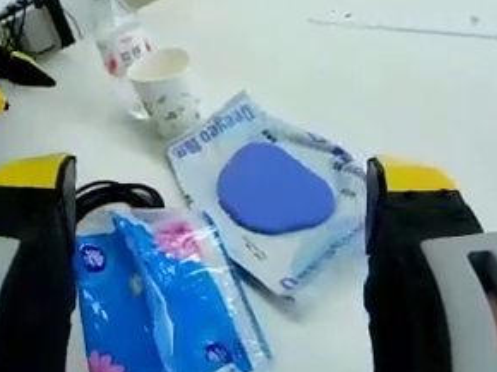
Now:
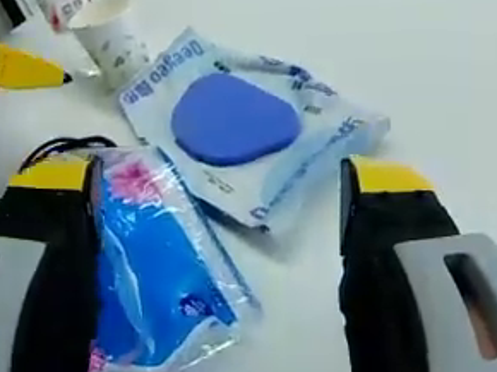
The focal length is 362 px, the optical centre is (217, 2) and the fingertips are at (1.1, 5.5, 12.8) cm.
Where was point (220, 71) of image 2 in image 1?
[267, 140]
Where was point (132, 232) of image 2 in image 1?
[171, 283]
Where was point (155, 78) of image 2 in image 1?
[204, 137]
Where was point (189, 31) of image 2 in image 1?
[242, 95]
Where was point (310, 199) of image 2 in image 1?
[335, 275]
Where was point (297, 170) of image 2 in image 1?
[326, 251]
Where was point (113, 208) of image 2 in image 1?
[157, 260]
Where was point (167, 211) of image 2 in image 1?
[205, 270]
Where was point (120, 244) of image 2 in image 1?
[161, 294]
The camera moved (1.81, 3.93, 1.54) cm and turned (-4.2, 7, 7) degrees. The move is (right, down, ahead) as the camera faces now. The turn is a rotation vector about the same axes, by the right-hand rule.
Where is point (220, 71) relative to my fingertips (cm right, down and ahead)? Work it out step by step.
Match in image 1: (267, 140)
Lens distortion: too large to triangulate
Estimated depth: about 31.4 cm
Right of the camera = (x - centre x) * depth / focal length = (220 - 217) * 31.4 / 362 = 0.3 cm
Down from the camera = (y - centre y) * depth / focal length = (71 - 2) * 31.4 / 362 = 6.0 cm
Offset = (right, down, depth) - fingertips = (0.3, 6.0, 31.4) - (1.1, 5.5, 12.8) = (-0.8, 0.5, 18.6) cm
Between the fingers? no
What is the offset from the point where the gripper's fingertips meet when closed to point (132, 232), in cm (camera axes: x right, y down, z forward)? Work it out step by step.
Match in image 1: (171, 283)
Lens distortion: too large to triangulate
Estimated depth: about 15.7 cm
Right of the camera: about -4.4 cm
Down from the camera: about 12.0 cm
Offset = (right, down, depth) - fingertips = (-4.4, 12.0, 15.7) - (1.1, 5.5, 12.8) = (-5.5, 6.5, 2.9) cm
Between the fingers? no
